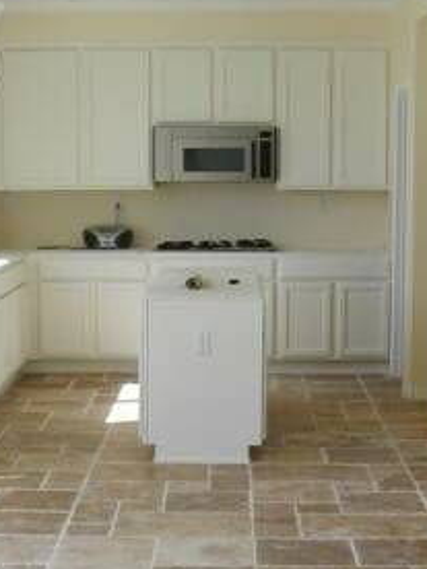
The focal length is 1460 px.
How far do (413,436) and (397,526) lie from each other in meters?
1.97

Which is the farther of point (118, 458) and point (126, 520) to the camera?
point (118, 458)

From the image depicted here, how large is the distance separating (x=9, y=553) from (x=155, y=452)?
6.21 feet

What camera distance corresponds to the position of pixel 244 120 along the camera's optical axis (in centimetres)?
1060

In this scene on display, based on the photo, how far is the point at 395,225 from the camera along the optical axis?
1015 cm

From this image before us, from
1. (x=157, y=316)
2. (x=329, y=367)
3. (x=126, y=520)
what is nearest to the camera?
(x=126, y=520)

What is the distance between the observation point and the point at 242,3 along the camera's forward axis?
1039 centimetres

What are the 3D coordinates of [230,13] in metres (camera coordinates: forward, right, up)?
(10.54, 0.12, 1.93)

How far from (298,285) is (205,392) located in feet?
9.18

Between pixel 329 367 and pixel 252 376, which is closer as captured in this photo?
pixel 252 376

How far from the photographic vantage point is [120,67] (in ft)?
34.7

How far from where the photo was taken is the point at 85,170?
1063cm

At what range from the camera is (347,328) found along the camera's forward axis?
1035 centimetres

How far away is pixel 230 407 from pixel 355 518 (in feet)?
4.61

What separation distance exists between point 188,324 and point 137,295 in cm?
282

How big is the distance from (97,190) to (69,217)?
1.06 ft

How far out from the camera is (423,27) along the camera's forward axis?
30.0 ft

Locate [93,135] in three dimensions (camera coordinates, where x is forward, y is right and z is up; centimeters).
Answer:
(1061, -86, 107)

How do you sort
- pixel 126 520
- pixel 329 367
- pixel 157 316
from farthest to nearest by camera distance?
pixel 329 367
pixel 157 316
pixel 126 520

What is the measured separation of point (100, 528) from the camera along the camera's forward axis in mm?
6318

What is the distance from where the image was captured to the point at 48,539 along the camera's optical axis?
6143 mm

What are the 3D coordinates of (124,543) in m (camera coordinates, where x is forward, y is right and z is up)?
(6.09, -0.37, -1.09)

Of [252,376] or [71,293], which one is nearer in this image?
[252,376]
